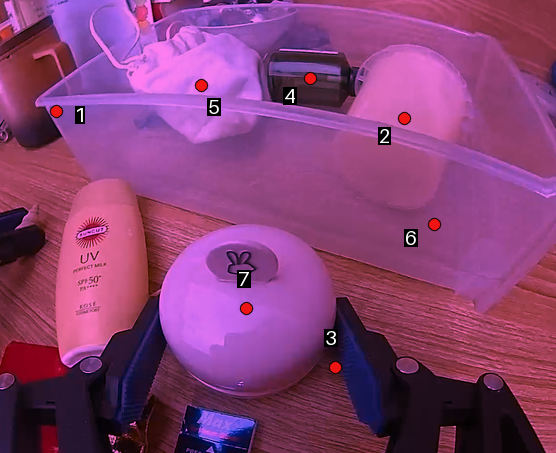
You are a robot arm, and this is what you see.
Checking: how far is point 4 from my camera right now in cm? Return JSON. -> {"estimate_cm": 19.5}
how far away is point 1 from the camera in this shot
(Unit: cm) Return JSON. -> {"estimate_cm": 13.4}
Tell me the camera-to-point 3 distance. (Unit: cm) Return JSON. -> {"estimate_cm": 11.4}
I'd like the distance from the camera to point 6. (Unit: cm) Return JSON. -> {"estimate_cm": 10.1}
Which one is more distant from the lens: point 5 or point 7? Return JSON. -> {"estimate": "point 5"}
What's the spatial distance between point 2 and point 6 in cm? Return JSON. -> {"estimate_cm": 4.7}
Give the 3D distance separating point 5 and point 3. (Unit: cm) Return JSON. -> {"estimate_cm": 16.8}
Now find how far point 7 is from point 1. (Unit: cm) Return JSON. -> {"estimate_cm": 15.2}
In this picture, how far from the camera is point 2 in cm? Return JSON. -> {"estimate_cm": 11.8}
